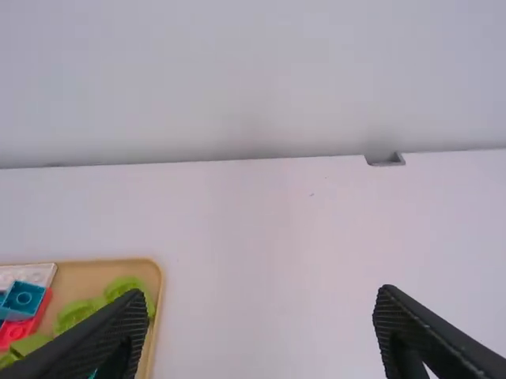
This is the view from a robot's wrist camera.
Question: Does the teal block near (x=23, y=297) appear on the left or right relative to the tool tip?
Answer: Left

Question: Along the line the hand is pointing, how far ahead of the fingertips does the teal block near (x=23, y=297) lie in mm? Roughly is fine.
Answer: Roughly 176 mm

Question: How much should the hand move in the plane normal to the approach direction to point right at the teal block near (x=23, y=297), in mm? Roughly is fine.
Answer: 256 mm left / 174 mm down

